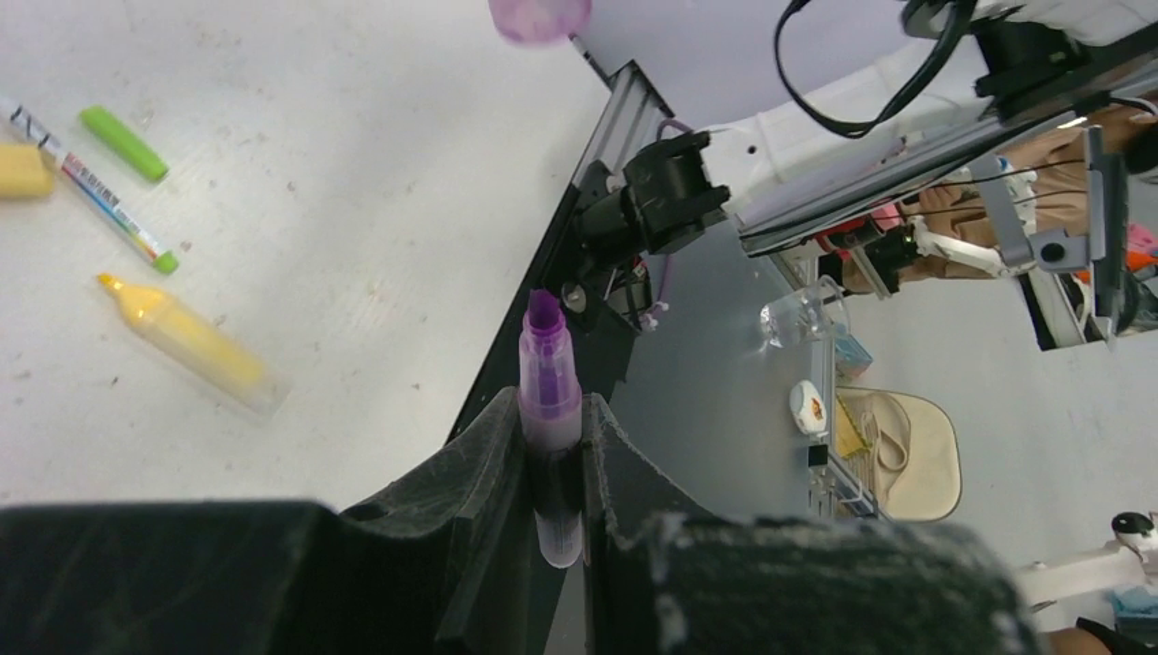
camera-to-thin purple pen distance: 9.9 cm.
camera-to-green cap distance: 30.5 cm.
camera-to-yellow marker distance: 30.0 cm.
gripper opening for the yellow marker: 2.6 cm.
